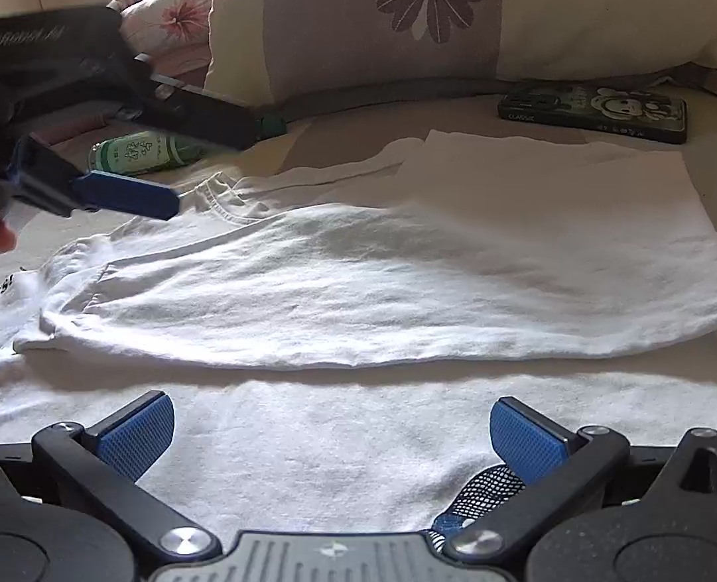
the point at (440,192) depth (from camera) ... 11.7 inches
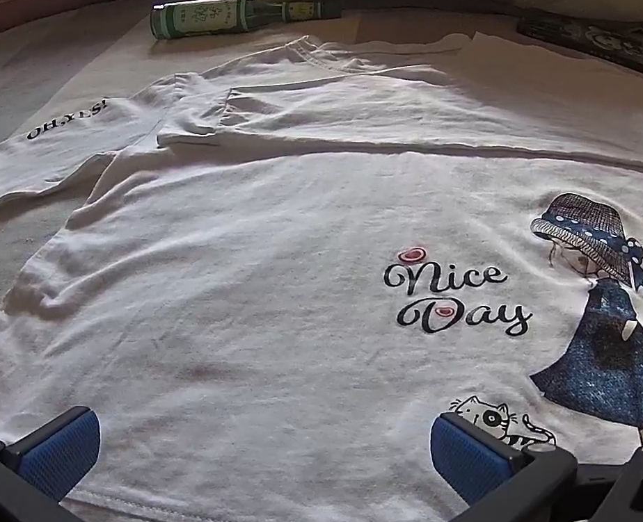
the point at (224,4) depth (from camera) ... 23.1 inches
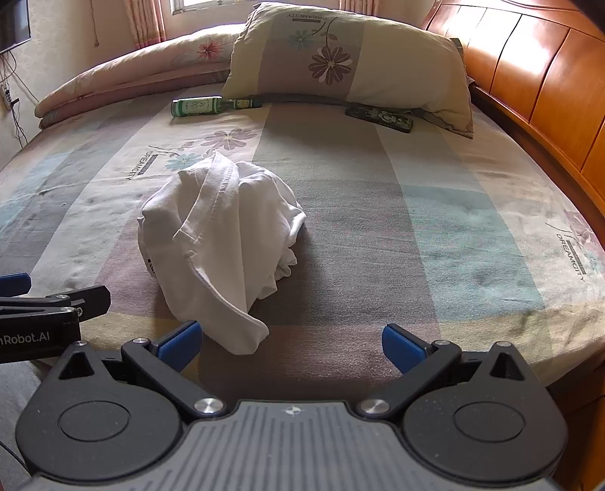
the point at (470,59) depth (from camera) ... 29.8 inches
